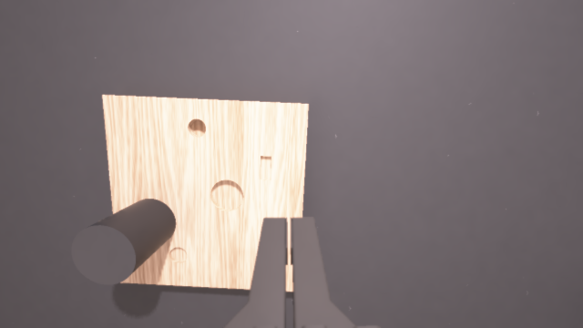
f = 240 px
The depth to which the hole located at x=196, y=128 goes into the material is 0.011 m.
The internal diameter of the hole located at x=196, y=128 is 0.017 m.
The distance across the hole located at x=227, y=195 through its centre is 0.032 m.
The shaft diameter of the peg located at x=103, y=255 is 0.049 m.
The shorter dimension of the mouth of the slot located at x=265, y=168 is 0.010 m.
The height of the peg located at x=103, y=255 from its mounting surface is 0.062 m.
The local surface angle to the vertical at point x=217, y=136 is 90 deg.
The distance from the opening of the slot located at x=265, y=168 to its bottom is 0.004 m.
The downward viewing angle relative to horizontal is 80 deg.
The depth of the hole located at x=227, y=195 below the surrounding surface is 0.006 m.
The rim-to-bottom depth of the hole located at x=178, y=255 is 0.003 m.
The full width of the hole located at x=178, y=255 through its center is 0.018 m.
